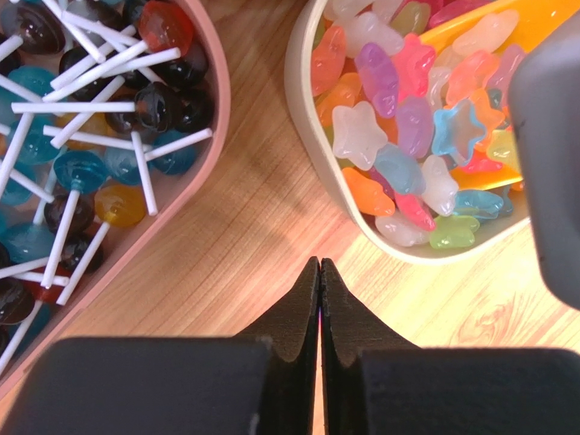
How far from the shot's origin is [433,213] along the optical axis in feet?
0.458

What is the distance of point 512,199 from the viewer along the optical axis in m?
0.143

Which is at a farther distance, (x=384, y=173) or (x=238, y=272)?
(x=238, y=272)

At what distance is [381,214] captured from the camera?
0.139 metres

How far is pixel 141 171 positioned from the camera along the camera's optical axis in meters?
0.122

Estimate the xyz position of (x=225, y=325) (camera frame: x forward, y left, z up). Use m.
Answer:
(0.173, 0.028, -0.047)

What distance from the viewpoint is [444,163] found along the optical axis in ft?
0.440

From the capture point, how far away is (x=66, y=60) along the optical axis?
117 mm

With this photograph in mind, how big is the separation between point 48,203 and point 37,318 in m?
0.038

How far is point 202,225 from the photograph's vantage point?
0.158 meters

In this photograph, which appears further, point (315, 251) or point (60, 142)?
point (315, 251)

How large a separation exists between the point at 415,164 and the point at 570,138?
9.0 centimetres

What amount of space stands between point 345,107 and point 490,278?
0.126 m

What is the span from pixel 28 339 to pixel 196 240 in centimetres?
6.2

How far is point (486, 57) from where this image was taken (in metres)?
0.127

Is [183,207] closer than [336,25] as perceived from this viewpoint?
No

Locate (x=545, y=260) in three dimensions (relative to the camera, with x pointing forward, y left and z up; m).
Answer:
(0.054, -0.037, -0.006)

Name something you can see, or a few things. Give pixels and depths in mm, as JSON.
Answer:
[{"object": "cream tray", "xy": [318, 136], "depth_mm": 118}, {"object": "scoop", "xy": [513, 27], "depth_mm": 125}]
